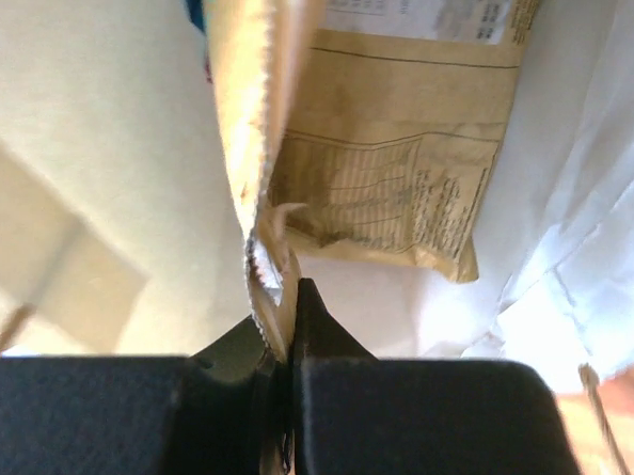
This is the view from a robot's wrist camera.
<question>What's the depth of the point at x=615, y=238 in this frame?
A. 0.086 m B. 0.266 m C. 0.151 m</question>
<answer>C.</answer>
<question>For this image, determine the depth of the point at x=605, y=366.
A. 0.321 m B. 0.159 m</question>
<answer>B.</answer>
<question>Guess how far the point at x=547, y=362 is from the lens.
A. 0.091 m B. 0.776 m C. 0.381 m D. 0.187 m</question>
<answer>D.</answer>
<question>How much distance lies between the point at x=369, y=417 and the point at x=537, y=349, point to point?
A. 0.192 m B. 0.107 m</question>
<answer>A.</answer>
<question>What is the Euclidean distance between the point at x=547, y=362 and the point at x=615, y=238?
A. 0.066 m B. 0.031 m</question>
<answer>A.</answer>
